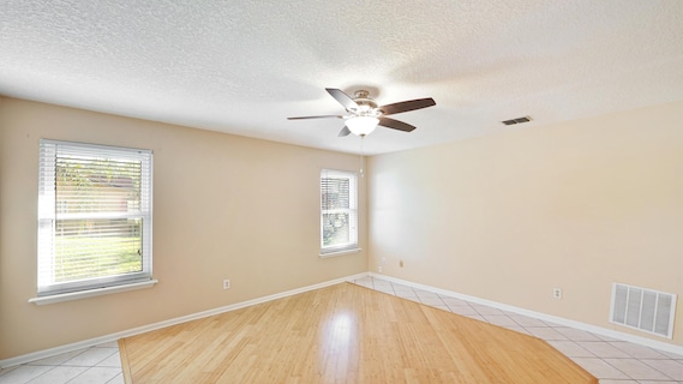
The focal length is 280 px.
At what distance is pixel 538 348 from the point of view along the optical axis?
8.61ft

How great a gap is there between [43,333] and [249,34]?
128 inches

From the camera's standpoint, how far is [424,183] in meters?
4.63

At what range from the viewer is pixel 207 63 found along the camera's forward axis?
76.9 inches

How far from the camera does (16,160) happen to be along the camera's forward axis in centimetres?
254

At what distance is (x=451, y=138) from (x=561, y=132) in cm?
129

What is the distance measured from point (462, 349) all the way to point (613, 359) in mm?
1312

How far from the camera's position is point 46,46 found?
1769mm

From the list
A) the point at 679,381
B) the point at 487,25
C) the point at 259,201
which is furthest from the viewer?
the point at 259,201

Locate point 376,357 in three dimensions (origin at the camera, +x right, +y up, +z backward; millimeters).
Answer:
(328, -1534, -2522)

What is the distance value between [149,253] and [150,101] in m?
1.67

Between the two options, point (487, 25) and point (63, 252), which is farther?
point (63, 252)

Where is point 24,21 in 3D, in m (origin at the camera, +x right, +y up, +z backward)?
(-1.65, 0.89, -1.52)

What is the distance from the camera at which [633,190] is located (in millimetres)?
2799

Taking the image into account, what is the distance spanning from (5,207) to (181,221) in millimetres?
1368

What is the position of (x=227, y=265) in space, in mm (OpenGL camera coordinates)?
(-1511, -991, -3713)

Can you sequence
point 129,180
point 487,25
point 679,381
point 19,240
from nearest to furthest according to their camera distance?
point 487,25, point 679,381, point 19,240, point 129,180

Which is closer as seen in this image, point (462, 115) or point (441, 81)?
point (441, 81)

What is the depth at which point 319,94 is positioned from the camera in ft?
7.98

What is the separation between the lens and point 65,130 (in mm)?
2767

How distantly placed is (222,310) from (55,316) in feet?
5.09

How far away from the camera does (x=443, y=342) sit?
9.10ft

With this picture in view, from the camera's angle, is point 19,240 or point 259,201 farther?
point 259,201
